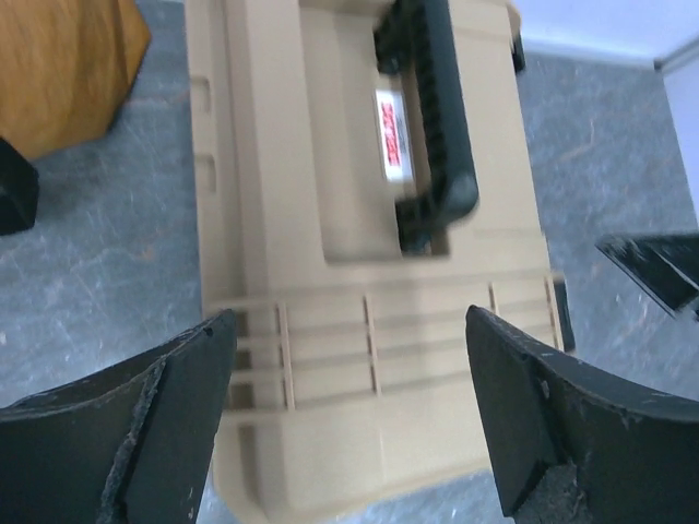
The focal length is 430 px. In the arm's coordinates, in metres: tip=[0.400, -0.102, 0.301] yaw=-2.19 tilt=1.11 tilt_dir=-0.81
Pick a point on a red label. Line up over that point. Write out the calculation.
Red label: pixel (387, 108)
Spot straight below the gripper: (299, 330)
Error right in the image ≈ 0.056 m
Error up in the image ≈ 0.142 m
Image right, in the arm's axes = (cos(yaw), sin(yaw)) = (cos(-2.19), sin(-2.19)) = (-0.580, -0.814)
Image up, in the arm's axes = (-sin(yaw), cos(yaw)) = (0.814, -0.580)
Move = error right × image right + error up × image up = 0.056 × (-0.580, -0.814) + 0.142 × (0.814, -0.580) = (0.083, -0.128) m
New position = tip + move = (0.400, -0.102) + (0.083, -0.128) = (0.483, -0.230) m
Length of the move = √(0.083² + (-0.128)²) = 0.153 m
Lined up before the move (within 0.02 m)? 0.153 ≥ 0.02, so no
